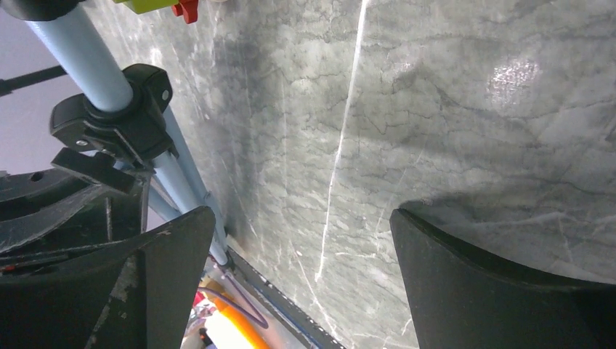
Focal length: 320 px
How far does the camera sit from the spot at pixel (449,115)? 104 millimeters.
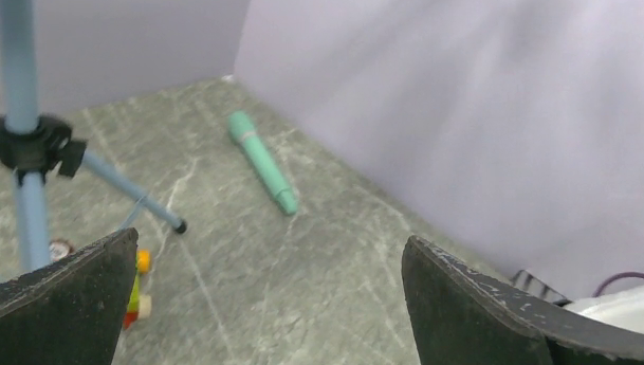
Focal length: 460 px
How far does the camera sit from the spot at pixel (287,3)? 885 millimeters.
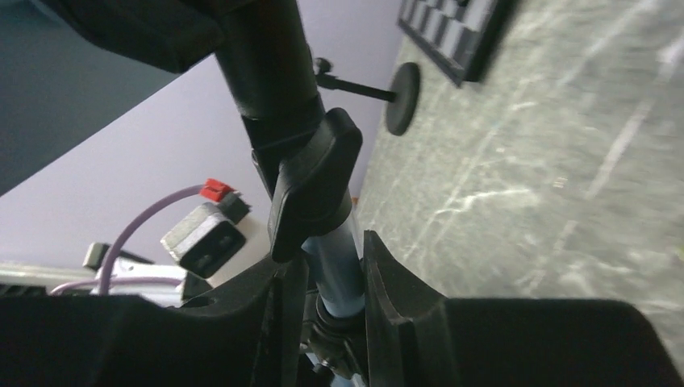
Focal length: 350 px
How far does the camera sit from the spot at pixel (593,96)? 216 millimeters.
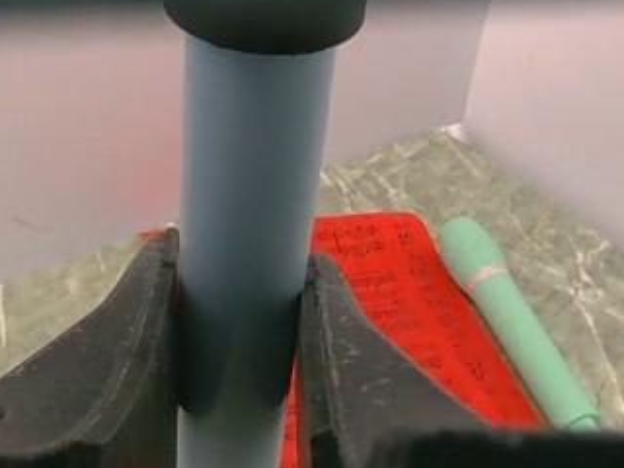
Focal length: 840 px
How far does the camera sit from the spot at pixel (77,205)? 643 millimeters.
